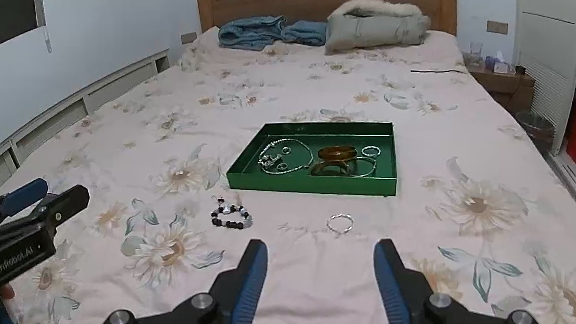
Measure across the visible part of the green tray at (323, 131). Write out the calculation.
True span ≈ 31.6 cm
Edges: (238, 157), (395, 159)
Span in pixels = √((395 − 238)² + (159 − 157)²) = 157 px
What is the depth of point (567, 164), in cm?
111.6
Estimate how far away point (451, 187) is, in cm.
45.6
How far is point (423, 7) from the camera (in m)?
1.577
